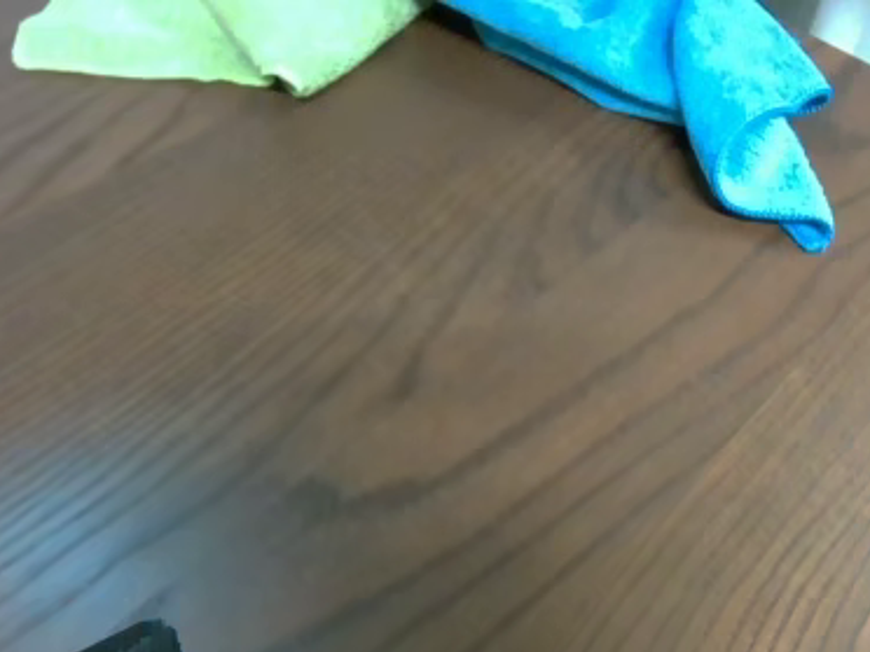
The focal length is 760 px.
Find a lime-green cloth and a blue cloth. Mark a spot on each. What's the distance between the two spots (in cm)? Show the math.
Lime-green cloth: at (251, 43), depth ≈ 35.7 cm
Blue cloth: at (691, 61), depth ≈ 34.6 cm
Difference in the image plane ≈ 20.7 cm
Depth difference = 35.7 - 34.6 = 1.1 cm
Straight-line distance = √(difference in the image plane² + depth difference²) = √(20.7² + 1.1²) = 20.7 cm
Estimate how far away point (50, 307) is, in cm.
28.5
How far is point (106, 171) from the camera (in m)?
0.329
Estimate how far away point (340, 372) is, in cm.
28.1
